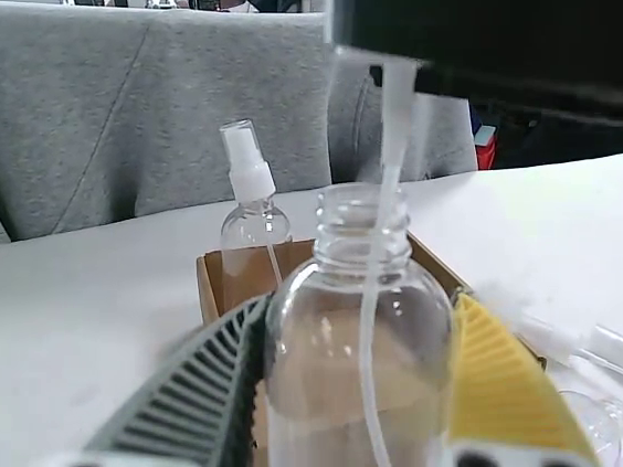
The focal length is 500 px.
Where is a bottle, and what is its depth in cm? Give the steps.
Pixel: (313, 375)
Edge pixels: (266, 325), (451, 325)
Size in pixels = 451 - 266 = 185 px
Real size: about 4.0 cm
Distance from the camera = focal length * real size / size in pixels = 500 * 4.0 / 185 = 10.8 cm
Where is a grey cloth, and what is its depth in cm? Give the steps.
Pixel: (104, 105)
Edge pixels: (177, 11), (177, 207)
Size in pixels = 207 - 11 = 196 px
Real size: about 18.5 cm
Distance from the camera = focal length * real size / size in pixels = 500 * 18.5 / 196 = 47.2 cm
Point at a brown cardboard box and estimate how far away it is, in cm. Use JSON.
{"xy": [210, 268], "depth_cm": 34.9}
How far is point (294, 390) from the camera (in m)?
0.103
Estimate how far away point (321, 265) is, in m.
0.103
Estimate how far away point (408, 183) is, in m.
0.552
